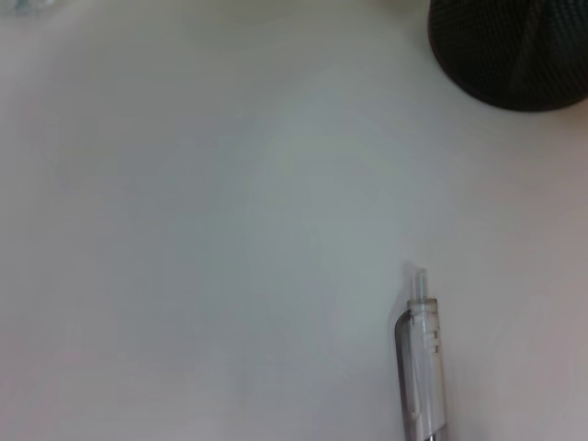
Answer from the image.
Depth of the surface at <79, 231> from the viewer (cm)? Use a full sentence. From the viewpoint of this photo, the surface at <79, 231> is 23.2 cm away.
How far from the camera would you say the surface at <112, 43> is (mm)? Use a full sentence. Relative to the camera, the surface at <112, 43> sits at a depth of 252 mm.
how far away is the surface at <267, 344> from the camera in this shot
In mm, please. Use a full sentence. From the lens, the surface at <267, 344> is about 211 mm away.
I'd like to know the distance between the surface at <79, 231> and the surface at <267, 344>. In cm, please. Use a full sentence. The straight-line distance between the surface at <79, 231> and the surface at <267, 344> is 9.2 cm.
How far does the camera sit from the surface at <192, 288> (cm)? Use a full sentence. The surface at <192, 288> sits 22.0 cm from the camera.
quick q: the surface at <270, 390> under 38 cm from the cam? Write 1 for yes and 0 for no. 1
